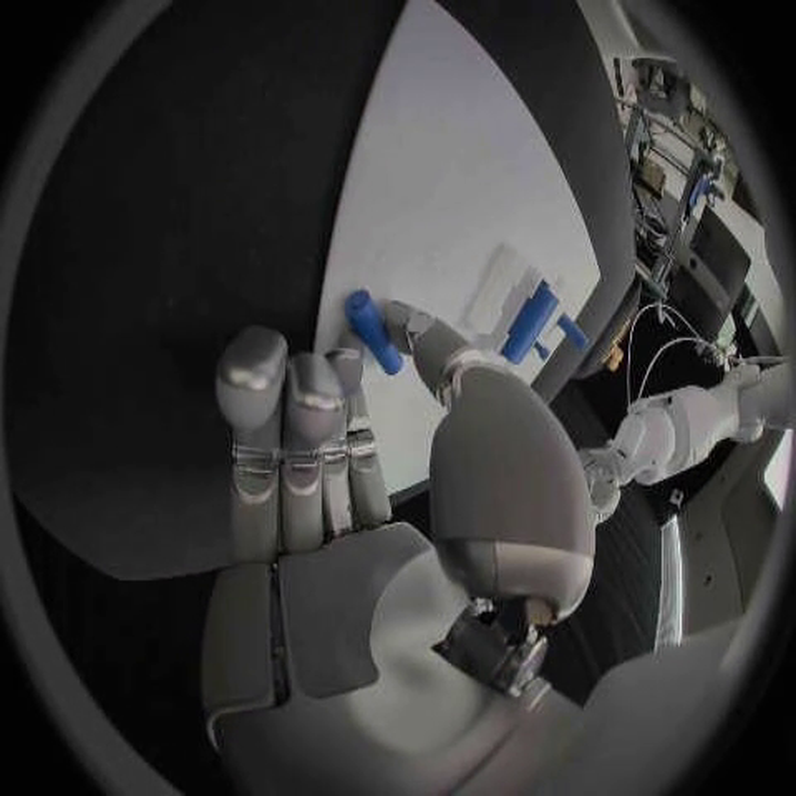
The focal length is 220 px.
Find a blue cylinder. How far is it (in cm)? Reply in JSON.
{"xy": [364, 315], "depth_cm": 11.4}
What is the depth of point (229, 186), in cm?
6.1
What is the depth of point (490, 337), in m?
0.199
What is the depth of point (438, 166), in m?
0.089
